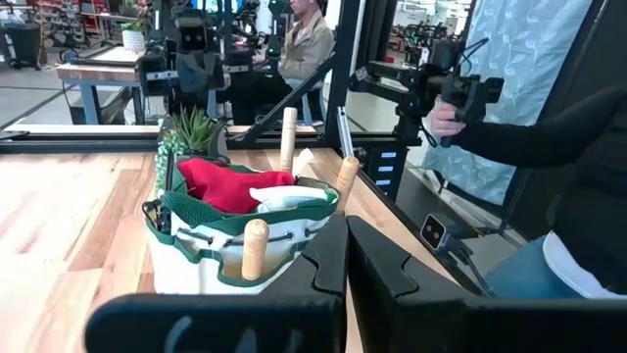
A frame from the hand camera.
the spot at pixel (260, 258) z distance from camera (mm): 268
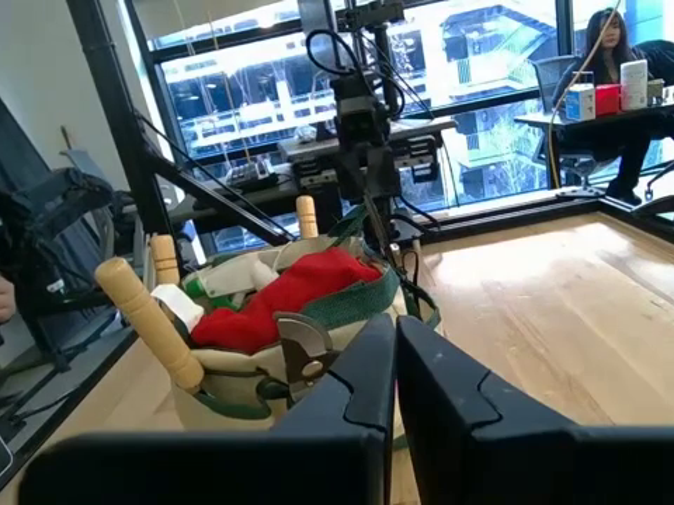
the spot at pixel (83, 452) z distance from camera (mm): 35
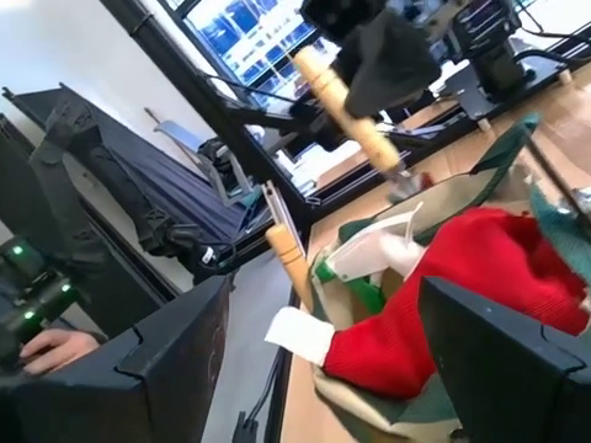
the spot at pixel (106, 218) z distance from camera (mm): 2904
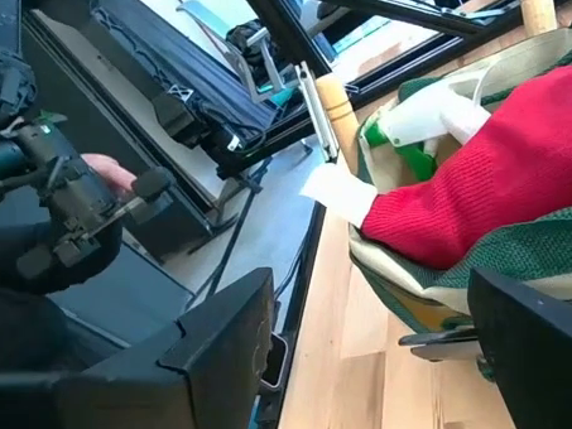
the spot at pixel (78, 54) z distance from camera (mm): 2755
